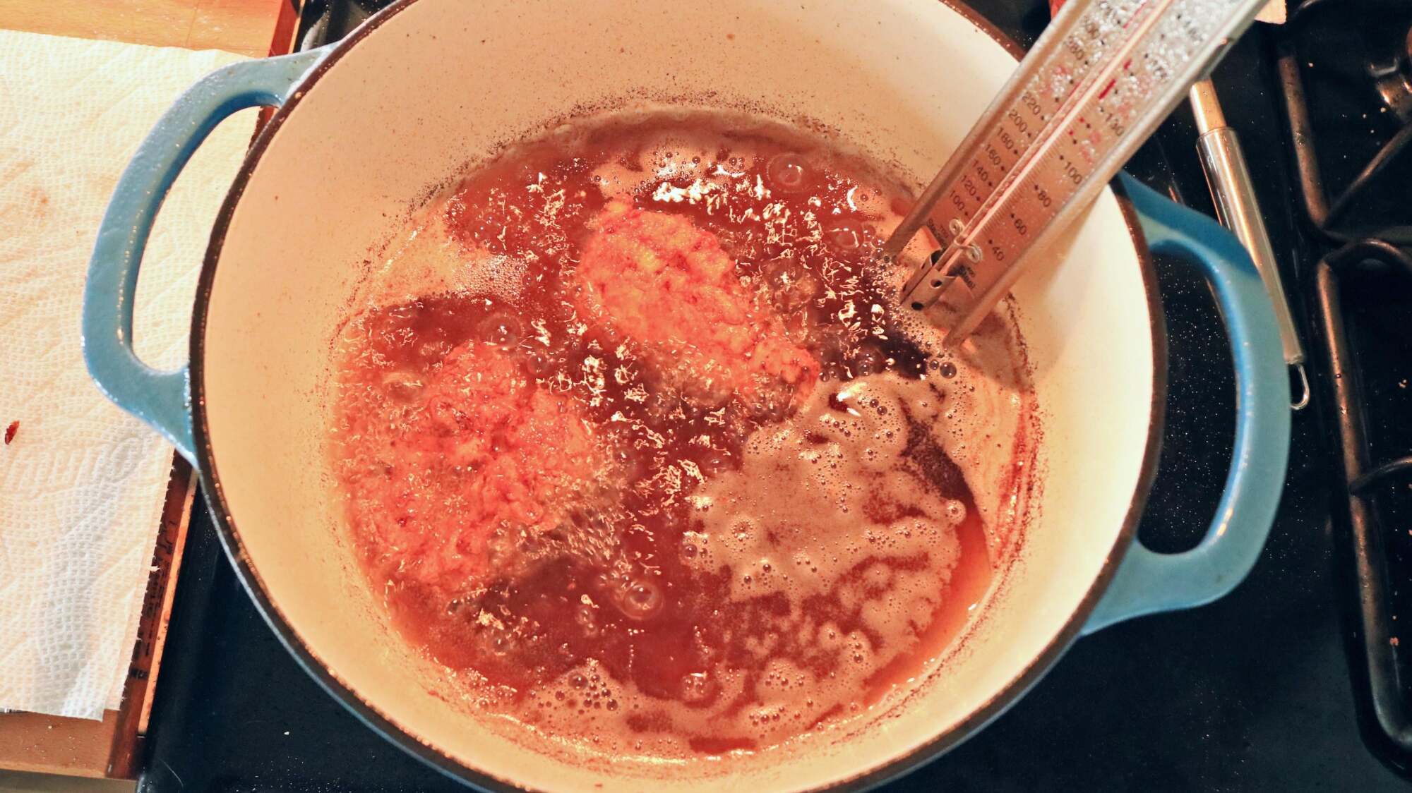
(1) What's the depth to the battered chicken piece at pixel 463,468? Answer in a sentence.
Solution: The battered chicken piece at pixel 463,468 appears at a camera distance of 36.4 centimetres.
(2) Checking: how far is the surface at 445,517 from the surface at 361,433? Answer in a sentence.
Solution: The distance of the surface at 445,517 from the surface at 361,433 is about 4.7 centimetres.
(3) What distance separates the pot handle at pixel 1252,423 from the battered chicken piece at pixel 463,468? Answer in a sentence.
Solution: The vector from the pot handle at pixel 1252,423 to the battered chicken piece at pixel 463,468 has a length of 24.0 centimetres.
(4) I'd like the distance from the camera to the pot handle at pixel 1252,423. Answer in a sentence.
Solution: The distance between the lens and the pot handle at pixel 1252,423 is 30.5 centimetres.
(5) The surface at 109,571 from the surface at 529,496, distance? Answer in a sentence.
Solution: The straight-line distance between the surface at 109,571 and the surface at 529,496 is 13.9 centimetres.
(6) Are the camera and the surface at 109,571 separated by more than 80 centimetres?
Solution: no
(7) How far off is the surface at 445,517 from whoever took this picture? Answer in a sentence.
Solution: From the lens, the surface at 445,517 is about 36.2 centimetres away.
